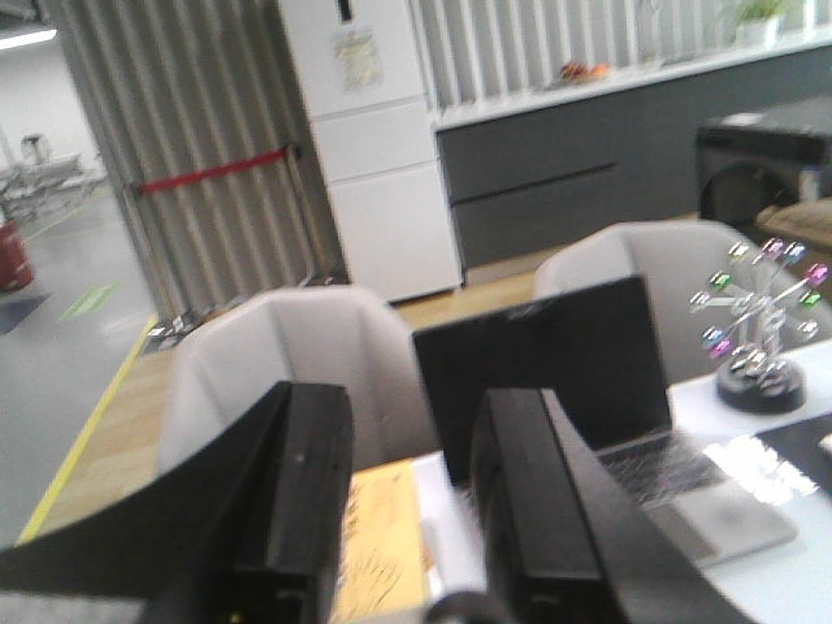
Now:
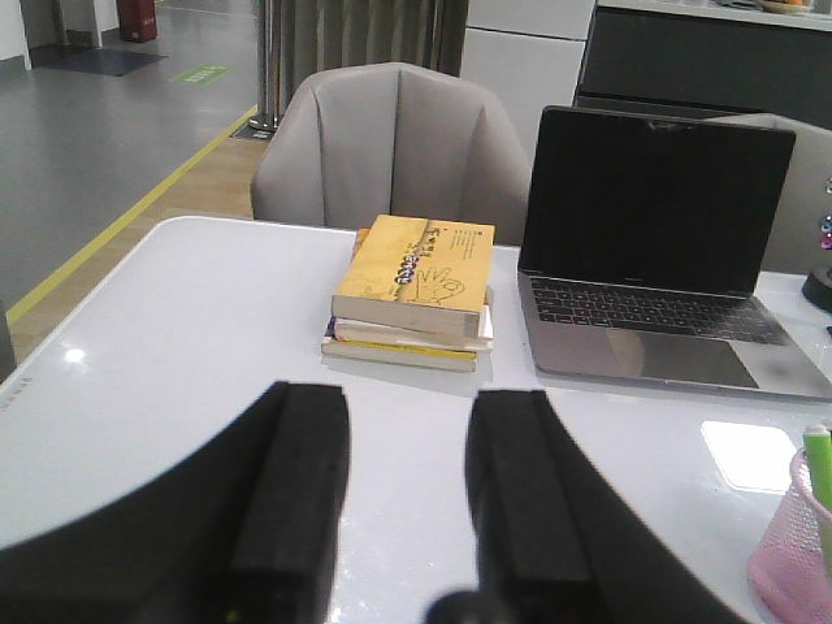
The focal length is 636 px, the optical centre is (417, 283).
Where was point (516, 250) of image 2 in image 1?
[440, 456]
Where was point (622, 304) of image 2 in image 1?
hidden
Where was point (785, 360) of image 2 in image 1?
[731, 501]
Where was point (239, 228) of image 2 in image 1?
hidden
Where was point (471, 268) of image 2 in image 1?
[399, 537]
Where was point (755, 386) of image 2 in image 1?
[716, 552]
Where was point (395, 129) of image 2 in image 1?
[286, 358]
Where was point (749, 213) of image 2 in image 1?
[637, 356]
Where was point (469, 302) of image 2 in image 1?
[410, 588]
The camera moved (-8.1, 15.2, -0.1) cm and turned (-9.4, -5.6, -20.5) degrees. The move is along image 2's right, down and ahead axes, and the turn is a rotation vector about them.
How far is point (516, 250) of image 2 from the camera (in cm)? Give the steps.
In image 1: (440, 456)
Lens distortion: small
Without the rotation = (440, 456) rotated by (9.4, 5.6, 20.5) degrees = (457, 358)
Parallax in y = 358 - 250 = 108 px
Pixels from centre = 358 - 283 = 75 px
Depth = (focal length * move down - pixels from centre * move ahead) / parallax = (636 * 15.2 - 75 * (-0.1)) / 108 = (9667.2 - (-7.5)) / 108 = 9674.7 / 108 = 89.6 cm
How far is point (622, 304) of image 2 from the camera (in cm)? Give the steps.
In image 1: hidden, so can't triangulate
Estimated depth ~ 75.9 cm
